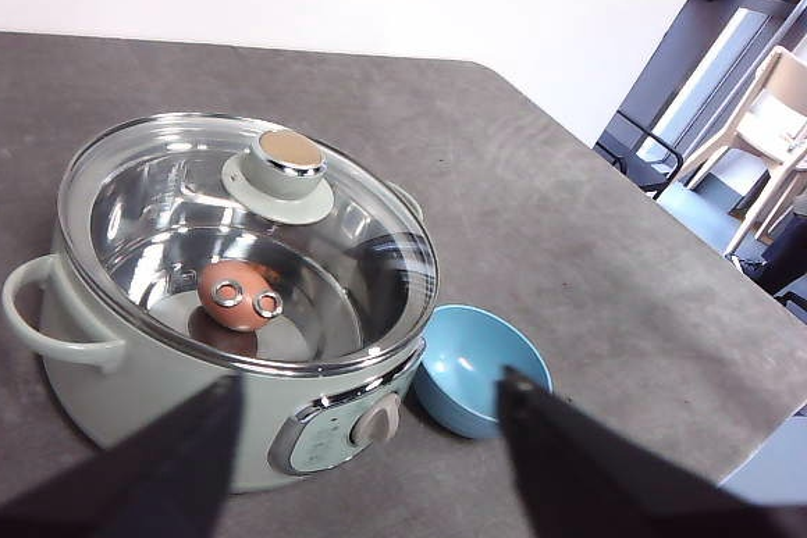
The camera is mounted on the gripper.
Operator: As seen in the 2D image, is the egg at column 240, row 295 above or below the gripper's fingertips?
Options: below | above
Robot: above
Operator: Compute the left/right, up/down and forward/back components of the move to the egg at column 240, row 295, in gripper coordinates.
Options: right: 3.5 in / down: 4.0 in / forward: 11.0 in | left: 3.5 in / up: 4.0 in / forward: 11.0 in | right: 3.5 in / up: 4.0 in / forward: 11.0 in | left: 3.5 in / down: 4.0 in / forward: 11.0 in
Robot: left: 3.5 in / down: 4.0 in / forward: 11.0 in
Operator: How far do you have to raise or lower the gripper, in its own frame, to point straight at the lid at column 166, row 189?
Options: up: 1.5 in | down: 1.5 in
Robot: down: 1.5 in
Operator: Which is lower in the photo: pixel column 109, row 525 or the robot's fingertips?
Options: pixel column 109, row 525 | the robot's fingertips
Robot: pixel column 109, row 525
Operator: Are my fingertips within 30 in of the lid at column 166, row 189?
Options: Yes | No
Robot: Yes
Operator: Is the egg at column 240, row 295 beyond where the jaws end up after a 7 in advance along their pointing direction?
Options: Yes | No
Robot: Yes
